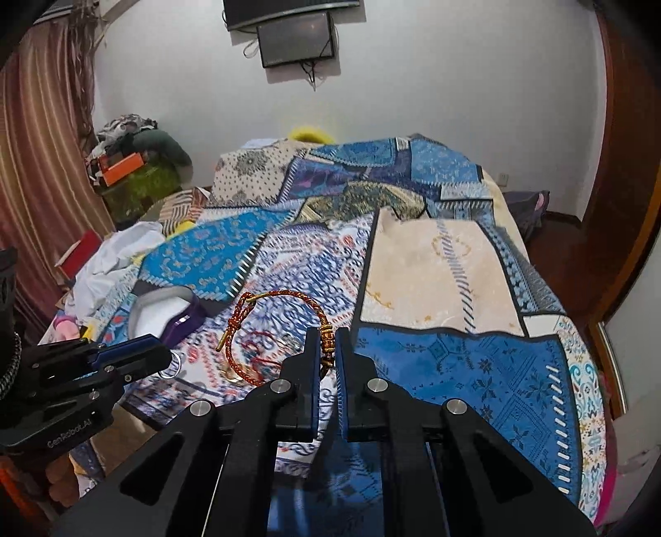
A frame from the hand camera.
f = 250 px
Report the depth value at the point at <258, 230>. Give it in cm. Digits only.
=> 41
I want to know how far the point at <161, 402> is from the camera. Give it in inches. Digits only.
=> 6
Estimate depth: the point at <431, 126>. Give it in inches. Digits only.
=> 46
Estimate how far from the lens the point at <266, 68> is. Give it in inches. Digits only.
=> 42
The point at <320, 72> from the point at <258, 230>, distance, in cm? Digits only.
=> 121
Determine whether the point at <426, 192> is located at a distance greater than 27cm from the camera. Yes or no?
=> Yes.
